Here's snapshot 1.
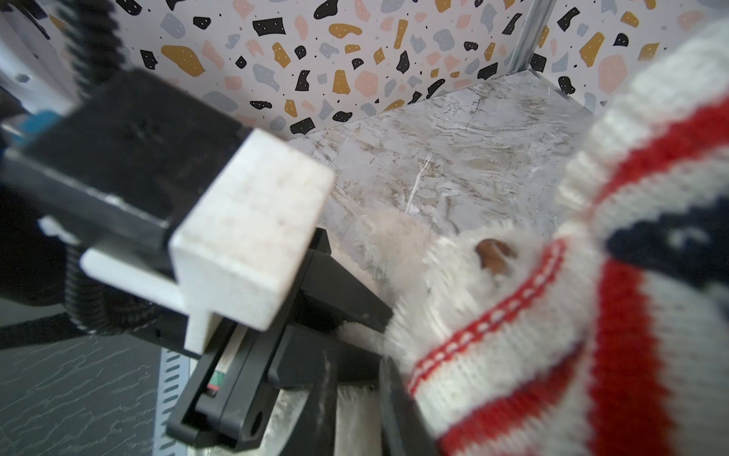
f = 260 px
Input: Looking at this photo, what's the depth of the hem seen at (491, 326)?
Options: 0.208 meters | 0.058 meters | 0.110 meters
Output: 0.058 meters
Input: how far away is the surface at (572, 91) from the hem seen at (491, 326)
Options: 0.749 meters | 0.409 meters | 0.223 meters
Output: 0.749 meters
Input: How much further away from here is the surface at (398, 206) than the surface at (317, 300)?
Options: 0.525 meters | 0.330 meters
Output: 0.330 meters
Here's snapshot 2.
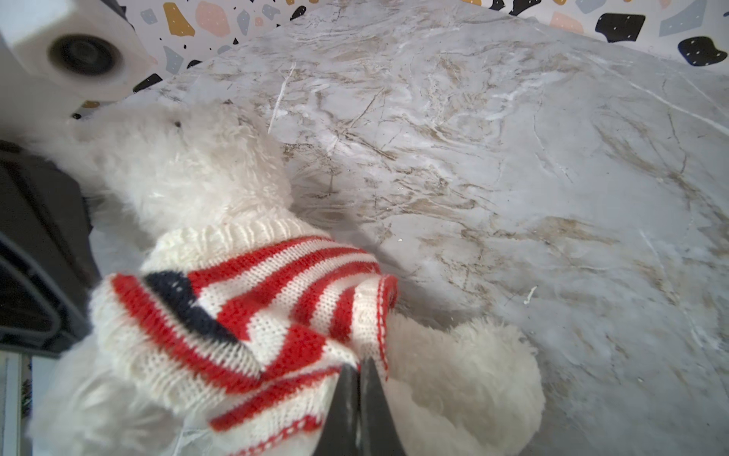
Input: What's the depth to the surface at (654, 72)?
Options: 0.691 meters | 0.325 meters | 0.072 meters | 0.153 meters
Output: 0.325 meters
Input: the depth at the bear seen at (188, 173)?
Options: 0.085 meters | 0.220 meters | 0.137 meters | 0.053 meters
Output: 0.137 meters
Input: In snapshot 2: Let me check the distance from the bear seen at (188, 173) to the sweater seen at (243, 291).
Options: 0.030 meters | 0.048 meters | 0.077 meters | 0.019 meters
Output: 0.077 meters
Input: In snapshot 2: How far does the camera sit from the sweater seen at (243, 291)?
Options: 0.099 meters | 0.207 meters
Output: 0.099 meters
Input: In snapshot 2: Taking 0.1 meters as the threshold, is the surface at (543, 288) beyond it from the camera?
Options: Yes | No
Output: Yes
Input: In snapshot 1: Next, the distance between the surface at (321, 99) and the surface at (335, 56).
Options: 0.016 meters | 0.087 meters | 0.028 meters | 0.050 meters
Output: 0.087 meters
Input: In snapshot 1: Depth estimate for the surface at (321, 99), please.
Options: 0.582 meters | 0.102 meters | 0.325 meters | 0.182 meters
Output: 0.582 meters
